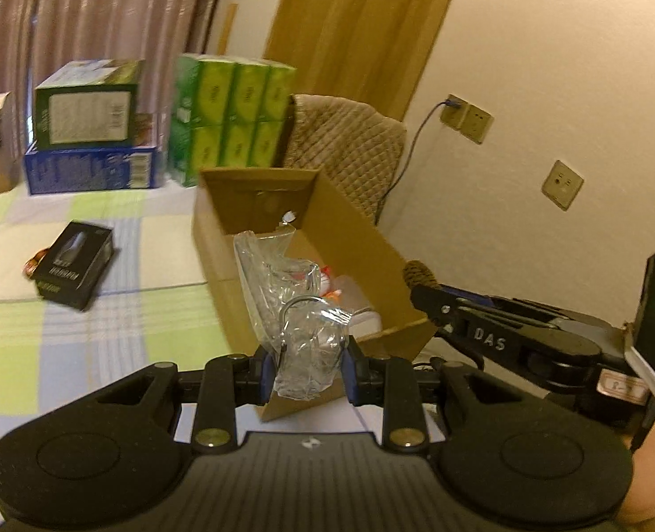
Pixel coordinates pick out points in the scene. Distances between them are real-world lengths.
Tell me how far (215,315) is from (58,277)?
222 millimetres

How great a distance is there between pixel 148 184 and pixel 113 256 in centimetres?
20.6

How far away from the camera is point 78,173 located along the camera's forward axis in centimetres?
47.7

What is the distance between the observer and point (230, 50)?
87.0 centimetres

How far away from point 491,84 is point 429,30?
0.903 ft

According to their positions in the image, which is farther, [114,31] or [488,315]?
[114,31]

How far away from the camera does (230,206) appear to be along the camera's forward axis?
1.700 ft

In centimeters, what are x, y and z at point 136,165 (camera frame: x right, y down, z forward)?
(-36.0, -19.2, 53.3)

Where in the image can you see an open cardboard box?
[364, 242]

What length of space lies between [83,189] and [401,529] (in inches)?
27.42

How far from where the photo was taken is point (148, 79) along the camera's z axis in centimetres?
117.7

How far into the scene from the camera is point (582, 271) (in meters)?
0.594

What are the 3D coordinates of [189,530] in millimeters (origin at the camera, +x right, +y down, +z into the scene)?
(-20, 40, 35)

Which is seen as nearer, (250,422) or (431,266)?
(250,422)

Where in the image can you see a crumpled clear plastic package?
(307,358)

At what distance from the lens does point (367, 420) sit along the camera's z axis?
0.372 m

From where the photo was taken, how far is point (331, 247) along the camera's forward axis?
556 millimetres

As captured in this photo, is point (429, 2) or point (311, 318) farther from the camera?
point (429, 2)

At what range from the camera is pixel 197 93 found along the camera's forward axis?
51.3 centimetres

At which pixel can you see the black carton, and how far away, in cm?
[74,265], 33.8 cm
